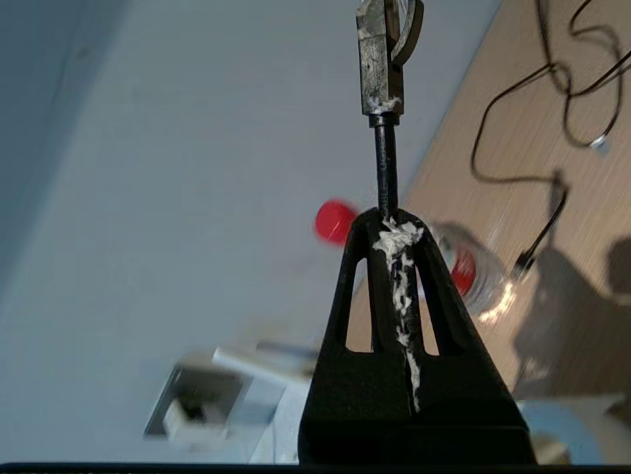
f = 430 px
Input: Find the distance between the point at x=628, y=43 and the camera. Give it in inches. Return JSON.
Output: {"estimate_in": 14.7}
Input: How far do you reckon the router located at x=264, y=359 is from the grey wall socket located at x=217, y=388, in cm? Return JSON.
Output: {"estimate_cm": 6.4}
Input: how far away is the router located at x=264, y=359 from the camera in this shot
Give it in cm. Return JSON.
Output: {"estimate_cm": 53.7}
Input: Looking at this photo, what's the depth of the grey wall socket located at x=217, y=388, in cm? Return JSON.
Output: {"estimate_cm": 51.8}
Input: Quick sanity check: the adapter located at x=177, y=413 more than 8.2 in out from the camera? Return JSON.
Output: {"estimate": true}
